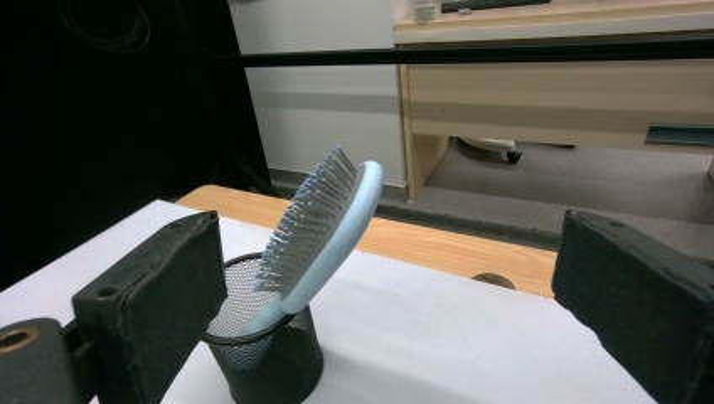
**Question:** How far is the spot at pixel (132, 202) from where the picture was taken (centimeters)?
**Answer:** approximately 141 cm

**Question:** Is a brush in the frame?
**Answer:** yes

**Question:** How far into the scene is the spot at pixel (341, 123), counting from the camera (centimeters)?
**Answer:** approximately 158 cm

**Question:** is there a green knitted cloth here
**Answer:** no

